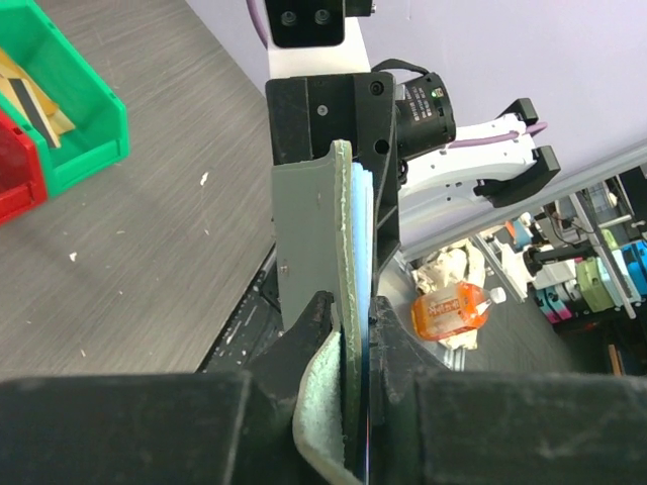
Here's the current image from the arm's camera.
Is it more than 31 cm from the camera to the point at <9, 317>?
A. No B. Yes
B
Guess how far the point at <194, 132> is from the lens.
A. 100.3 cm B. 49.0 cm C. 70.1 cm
C
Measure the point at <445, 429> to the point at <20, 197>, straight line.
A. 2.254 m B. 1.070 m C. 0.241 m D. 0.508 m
D
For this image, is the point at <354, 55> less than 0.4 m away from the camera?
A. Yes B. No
A
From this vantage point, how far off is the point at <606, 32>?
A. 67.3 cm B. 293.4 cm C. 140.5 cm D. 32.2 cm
A
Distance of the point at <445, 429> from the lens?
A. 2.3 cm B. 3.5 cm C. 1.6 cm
B
